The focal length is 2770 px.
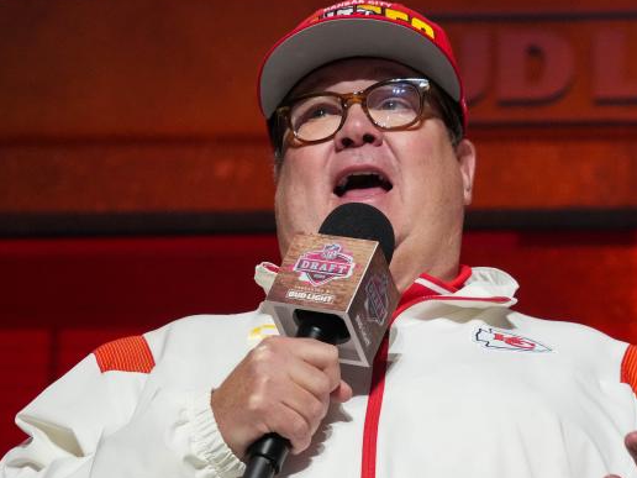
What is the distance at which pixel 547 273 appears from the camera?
6.87m

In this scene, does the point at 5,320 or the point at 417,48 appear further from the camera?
the point at 5,320

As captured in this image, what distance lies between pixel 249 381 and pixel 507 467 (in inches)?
15.0

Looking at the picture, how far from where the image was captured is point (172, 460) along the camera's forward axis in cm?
309

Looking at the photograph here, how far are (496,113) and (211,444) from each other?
3.73m

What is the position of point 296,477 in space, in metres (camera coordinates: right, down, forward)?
(-0.03, 0.28, 3.29)

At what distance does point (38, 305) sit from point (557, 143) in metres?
1.41

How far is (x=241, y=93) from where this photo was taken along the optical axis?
22.5 ft

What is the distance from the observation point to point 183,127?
6848 mm

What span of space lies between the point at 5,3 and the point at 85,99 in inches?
13.9

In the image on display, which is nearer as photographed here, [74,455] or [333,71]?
[74,455]

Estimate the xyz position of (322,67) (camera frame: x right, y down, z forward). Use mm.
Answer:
(7, -267, 4313)

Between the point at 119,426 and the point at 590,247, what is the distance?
3503 millimetres

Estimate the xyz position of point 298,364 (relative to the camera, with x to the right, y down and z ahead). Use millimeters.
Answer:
(-22, 138, 3034)

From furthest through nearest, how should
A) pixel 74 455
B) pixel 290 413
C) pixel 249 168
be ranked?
pixel 249 168 → pixel 74 455 → pixel 290 413

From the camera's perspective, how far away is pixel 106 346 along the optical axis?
3.82 m

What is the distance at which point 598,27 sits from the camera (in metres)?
6.77

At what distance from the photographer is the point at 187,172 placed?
22.3ft

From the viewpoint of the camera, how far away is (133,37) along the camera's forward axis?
696 cm

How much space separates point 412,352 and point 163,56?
342cm

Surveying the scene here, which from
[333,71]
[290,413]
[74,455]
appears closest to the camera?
[290,413]

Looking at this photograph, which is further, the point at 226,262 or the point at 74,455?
the point at 226,262

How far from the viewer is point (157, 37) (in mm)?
6948
